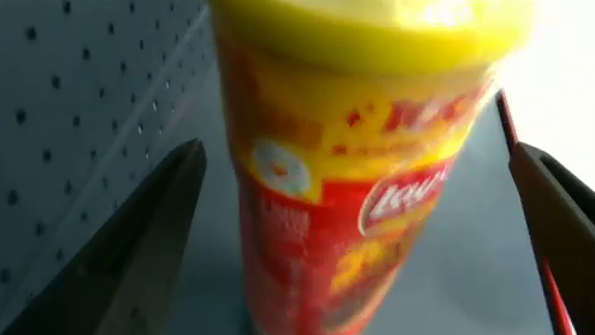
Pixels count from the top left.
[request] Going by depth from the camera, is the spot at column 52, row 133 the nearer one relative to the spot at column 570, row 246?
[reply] No
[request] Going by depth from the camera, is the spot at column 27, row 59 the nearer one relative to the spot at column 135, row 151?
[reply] Yes
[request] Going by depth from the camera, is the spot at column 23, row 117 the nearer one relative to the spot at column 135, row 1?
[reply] Yes
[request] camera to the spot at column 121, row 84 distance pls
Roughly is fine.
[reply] 10 inches
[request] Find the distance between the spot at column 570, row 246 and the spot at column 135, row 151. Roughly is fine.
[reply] 10 inches
